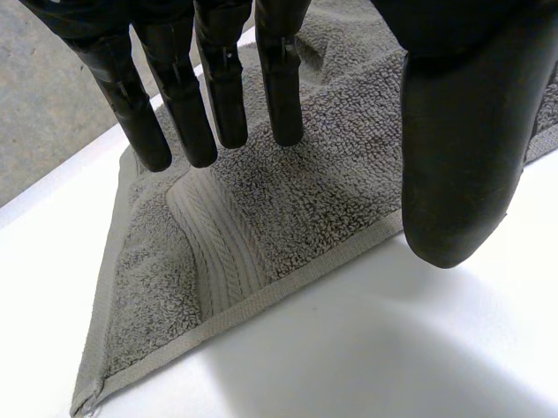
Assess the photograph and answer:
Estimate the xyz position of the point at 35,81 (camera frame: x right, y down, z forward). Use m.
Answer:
(-0.382, -0.200, 0.542)

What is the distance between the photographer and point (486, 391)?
0.308 feet

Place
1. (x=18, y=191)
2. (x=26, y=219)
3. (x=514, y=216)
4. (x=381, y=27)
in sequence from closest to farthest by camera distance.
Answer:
1. (x=514, y=216)
2. (x=381, y=27)
3. (x=26, y=219)
4. (x=18, y=191)

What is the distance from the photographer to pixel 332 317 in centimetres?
12.4

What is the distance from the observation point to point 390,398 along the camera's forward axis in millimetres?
102

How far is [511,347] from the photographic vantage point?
9.8cm

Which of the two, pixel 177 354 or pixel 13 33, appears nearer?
pixel 177 354

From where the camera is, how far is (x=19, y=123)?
0.55 meters

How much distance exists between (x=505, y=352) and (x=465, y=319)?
0.01m

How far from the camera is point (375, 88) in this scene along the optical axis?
172mm

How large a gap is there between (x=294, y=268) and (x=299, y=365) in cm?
3.7

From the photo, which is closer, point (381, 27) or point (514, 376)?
point (514, 376)

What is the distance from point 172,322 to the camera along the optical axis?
0.15m

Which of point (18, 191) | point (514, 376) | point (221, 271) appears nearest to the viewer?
point (514, 376)

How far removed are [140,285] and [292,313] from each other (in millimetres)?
84

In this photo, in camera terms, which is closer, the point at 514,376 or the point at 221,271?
the point at 514,376

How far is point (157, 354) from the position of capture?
0.14 meters

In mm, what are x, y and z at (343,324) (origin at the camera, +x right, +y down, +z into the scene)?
(23, 41, 121)

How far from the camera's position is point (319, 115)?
0.17m

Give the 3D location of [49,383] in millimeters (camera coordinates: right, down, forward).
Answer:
(-123, 93, 183)

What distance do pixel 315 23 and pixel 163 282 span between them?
232mm

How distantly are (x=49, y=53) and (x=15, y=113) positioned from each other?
0.11 metres

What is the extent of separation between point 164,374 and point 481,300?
11.9 centimetres
